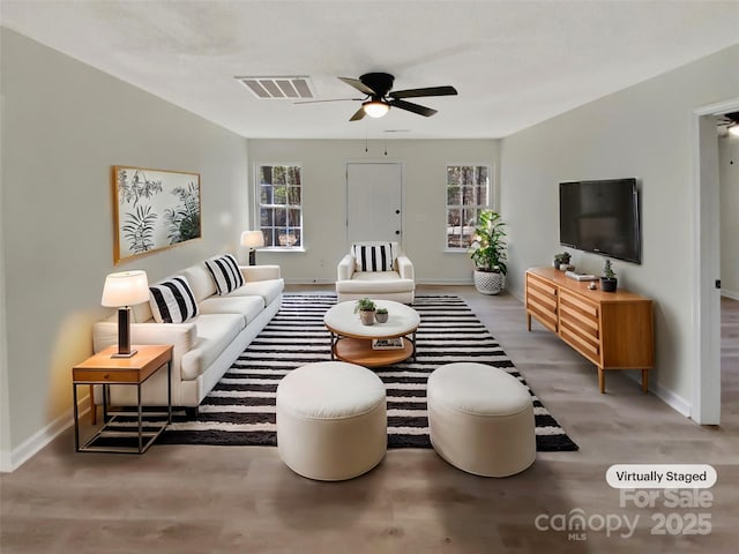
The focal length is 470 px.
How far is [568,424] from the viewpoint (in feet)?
10.1

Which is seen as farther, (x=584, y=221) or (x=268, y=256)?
(x=268, y=256)

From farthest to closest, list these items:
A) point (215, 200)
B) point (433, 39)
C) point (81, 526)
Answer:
point (215, 200) → point (433, 39) → point (81, 526)

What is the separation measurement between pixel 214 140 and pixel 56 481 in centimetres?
451

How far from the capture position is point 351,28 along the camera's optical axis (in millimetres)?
2547

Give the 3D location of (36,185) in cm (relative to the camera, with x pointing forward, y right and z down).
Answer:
(277, -196, -54)

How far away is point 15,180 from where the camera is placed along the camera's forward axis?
2613 mm

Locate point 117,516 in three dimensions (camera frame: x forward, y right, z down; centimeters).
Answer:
(220, -117, 111)

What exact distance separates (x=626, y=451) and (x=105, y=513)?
277 cm

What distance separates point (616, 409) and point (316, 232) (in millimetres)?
5581

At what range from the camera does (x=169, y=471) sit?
2562mm

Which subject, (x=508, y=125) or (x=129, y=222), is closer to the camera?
(x=129, y=222)

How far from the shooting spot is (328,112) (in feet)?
16.8

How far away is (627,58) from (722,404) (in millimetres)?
2493

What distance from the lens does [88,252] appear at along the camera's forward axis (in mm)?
3297

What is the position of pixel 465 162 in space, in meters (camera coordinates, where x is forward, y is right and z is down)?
(7.82, 1.60, -1.90)

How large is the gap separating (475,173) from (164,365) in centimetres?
621

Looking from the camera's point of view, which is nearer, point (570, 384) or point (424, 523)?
point (424, 523)

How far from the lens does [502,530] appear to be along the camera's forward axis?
2084 mm

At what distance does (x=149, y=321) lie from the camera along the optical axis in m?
3.76

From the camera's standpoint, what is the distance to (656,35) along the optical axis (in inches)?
103

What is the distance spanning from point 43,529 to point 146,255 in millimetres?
2465

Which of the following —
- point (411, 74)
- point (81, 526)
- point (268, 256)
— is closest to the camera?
point (81, 526)
